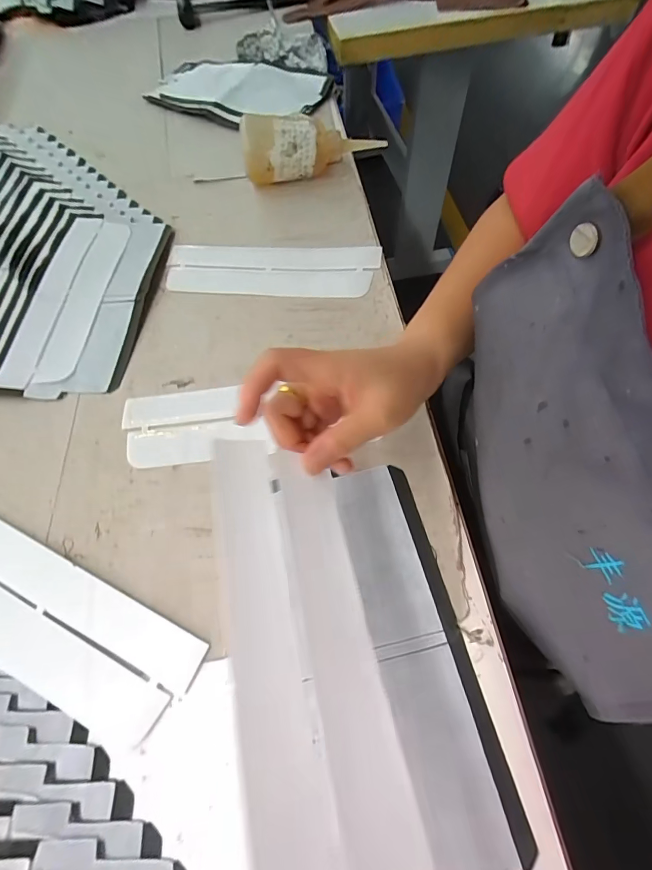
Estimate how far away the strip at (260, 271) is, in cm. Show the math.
Edges: (167, 268), (378, 269)
Physical span ≈ 21.9 cm
Apparent span = √((378 - 167)² + (269 - 268)²) = 211 px
Focal length ≈ 390 px
Distance from the camera = focal length · physical span / apparent span = 390 · 21.9 / 211 = 40.5 cm
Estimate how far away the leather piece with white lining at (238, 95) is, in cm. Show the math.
Edges: (144, 95), (331, 94)
Physical span ≈ 27.3 cm
Apparent span = √((331 - 144)² + (95 - 94)²) = 187 px
Distance from the camera = focal length · physical span / apparent span = 390 · 27.3 / 187 = 56.9 cm
